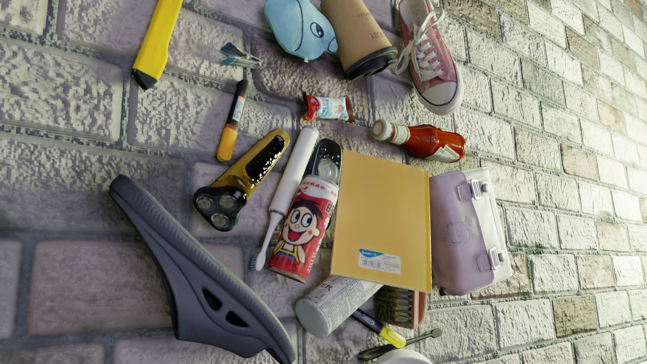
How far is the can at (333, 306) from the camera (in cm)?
63.9
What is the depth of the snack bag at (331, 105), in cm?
70.3
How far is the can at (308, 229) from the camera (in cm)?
60.2
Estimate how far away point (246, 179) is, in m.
0.547
